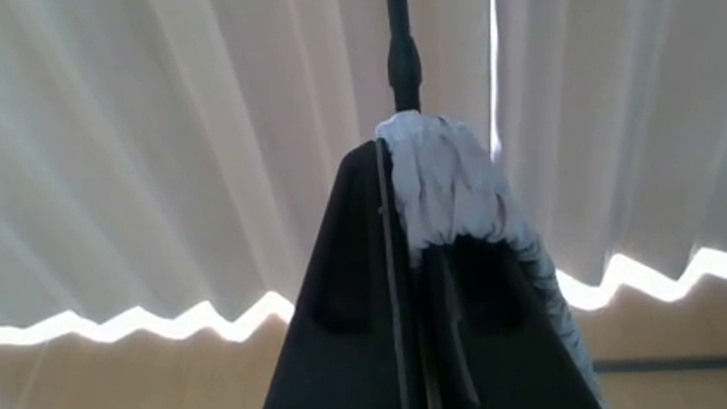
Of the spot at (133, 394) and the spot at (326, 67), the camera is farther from the spot at (133, 394).
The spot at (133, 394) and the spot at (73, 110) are 26.5 inches apart.
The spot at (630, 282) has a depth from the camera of 49.0 inches.
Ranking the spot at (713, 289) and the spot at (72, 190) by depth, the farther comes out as the spot at (713, 289).
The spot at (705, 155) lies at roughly 38.7 inches from the camera.
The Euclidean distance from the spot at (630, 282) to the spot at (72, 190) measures 45.5 inches.
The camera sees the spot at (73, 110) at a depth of 36.3 inches.
